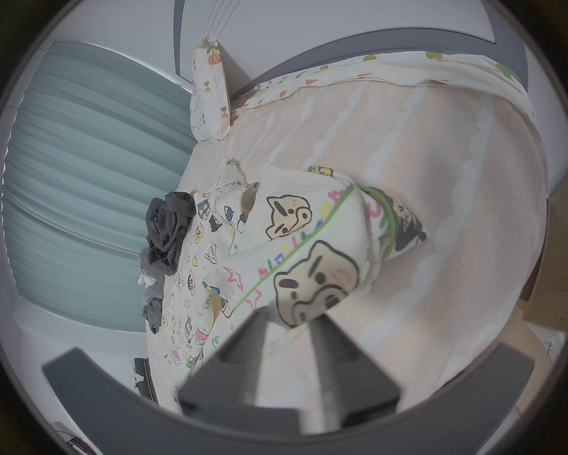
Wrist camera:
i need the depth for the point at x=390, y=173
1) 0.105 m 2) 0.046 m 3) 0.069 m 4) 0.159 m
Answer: 1
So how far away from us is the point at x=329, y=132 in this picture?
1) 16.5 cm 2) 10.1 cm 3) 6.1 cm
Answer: 1
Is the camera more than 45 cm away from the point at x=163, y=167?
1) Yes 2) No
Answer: 1
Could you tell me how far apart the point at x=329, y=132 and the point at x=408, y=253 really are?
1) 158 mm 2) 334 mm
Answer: 1
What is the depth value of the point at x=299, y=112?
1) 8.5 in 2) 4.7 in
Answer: 1
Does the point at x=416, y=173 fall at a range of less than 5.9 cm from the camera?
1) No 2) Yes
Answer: 1
